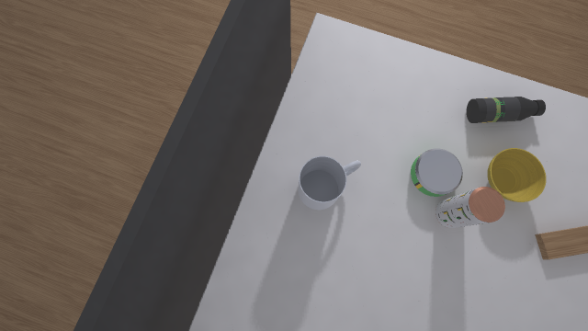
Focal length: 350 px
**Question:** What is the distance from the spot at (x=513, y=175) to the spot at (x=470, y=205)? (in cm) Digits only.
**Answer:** 21.1

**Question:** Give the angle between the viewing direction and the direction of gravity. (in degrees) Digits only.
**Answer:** 14

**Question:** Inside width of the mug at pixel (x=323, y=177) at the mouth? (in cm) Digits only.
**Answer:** 7.3

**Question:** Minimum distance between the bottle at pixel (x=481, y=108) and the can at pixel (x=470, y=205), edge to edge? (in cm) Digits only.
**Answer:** 15.2

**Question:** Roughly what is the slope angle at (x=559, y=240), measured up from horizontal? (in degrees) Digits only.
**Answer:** 0

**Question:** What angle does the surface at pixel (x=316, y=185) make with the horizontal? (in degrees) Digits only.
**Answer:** 0

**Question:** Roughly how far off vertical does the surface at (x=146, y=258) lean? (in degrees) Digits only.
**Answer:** 0

